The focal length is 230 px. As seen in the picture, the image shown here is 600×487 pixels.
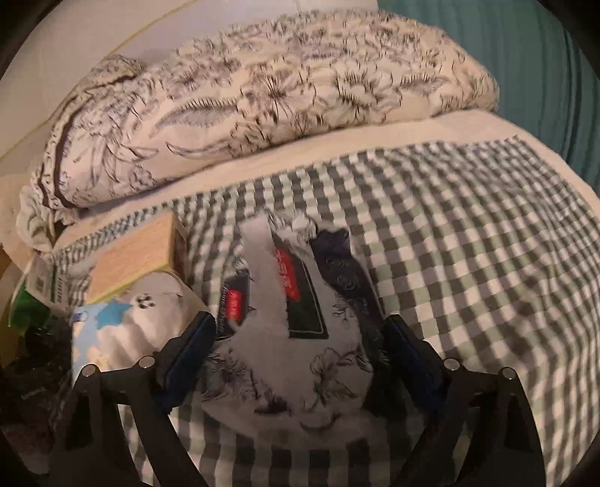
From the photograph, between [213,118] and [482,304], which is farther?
[213,118]

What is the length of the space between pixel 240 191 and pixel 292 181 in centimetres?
5.6

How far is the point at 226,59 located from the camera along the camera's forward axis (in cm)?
26.4

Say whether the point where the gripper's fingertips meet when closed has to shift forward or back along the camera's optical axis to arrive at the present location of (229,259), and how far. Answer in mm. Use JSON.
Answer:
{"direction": "forward", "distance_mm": 44}

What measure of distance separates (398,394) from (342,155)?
0.213 metres

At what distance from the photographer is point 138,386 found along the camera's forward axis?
51 millimetres

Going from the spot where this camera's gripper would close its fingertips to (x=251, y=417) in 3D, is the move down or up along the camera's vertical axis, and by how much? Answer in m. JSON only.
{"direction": "down", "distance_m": 0.037}

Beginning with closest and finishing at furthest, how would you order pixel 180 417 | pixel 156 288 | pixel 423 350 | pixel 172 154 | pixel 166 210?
1. pixel 423 350
2. pixel 180 417
3. pixel 156 288
4. pixel 166 210
5. pixel 172 154

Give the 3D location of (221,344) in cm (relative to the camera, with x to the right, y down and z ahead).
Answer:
(-4.0, 4.7, 10.7)

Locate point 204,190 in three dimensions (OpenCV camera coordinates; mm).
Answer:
(-118, -76, 265)

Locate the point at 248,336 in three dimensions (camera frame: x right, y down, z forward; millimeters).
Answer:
(-25, 41, 106)

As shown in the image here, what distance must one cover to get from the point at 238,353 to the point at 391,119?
354mm

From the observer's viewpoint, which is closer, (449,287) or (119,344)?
(119,344)

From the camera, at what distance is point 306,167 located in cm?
23.0

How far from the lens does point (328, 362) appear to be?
0.091 m

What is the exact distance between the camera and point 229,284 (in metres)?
0.130

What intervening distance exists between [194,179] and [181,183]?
2.4 cm

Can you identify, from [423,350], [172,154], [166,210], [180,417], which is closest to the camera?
[423,350]

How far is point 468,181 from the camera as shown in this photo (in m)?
0.158

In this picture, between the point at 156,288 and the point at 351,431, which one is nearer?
the point at 351,431

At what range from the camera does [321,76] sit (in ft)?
0.816

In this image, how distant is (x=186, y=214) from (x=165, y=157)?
0.123 m

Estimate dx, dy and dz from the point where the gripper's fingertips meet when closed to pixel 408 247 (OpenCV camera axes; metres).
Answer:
(0.070, -0.039, 0.011)

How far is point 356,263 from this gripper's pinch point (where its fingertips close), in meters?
0.043

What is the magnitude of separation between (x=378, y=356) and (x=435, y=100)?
38.7 centimetres

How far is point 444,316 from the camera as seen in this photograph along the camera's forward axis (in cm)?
10.8

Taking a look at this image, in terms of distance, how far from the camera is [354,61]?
0.246 metres
